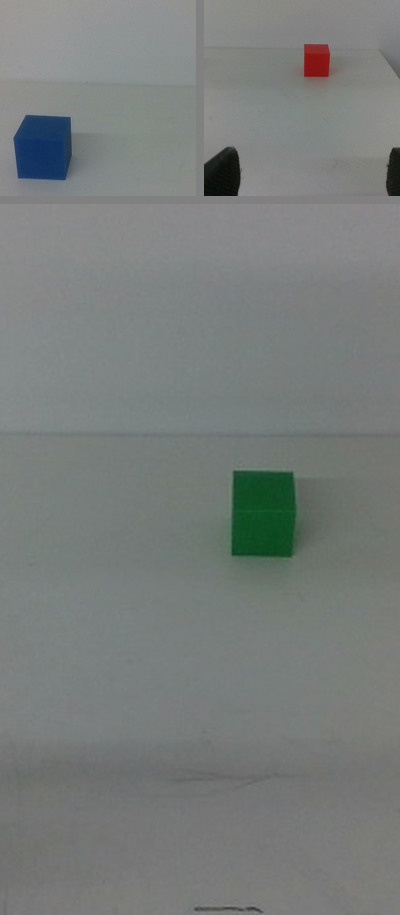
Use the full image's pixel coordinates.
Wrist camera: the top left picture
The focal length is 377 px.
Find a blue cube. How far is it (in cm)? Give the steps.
Pixel: (43, 147)
Edges: (42, 116), (42, 178)
Apparent size = 178 − 116 = 62 px
Physical size ≈ 6.9 cm
Distance from the camera = focal length × physical size / apparent size = 377 × 6.9 / 62 = 42.0 cm
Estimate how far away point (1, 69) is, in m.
0.64
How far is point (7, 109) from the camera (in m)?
0.57
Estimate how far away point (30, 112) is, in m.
0.56
